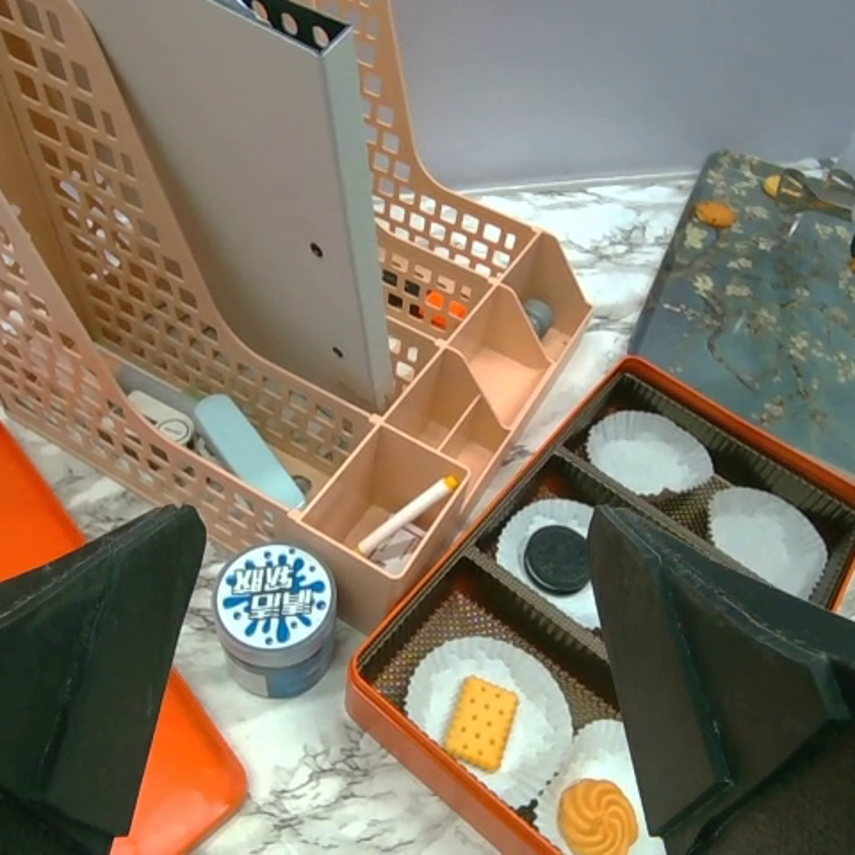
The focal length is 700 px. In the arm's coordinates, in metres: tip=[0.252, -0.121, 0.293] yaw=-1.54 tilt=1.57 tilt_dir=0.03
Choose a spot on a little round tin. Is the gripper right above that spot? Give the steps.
Little round tin: at (276, 604)
Going straight down, the gripper lands at: (344, 813)
Offset right in the image ≈ -0.043 m
Offset up in the image ≈ 0.083 m
Image right, in the arm's axes = (cos(yaw), sin(yaw)) = (cos(-1.54), sin(-1.54)) = (0.031, -1.000)
Image up, in the arm's axes = (-sin(yaw), cos(yaw)) = (1.000, 0.031)
Move = offset right * image right + offset up * image up = -0.043 * (0.031, -1.000) + 0.083 * (1.000, 0.031) = (0.082, 0.046) m
Goal = tip + move = (0.252, -0.121) + (0.082, 0.046) = (0.334, -0.075) m
Length of the move = sqrt(0.082^2 + 0.046^2) = 0.094 m
Lined up (within 0.02 m)? 0.094 >= 0.02, so no
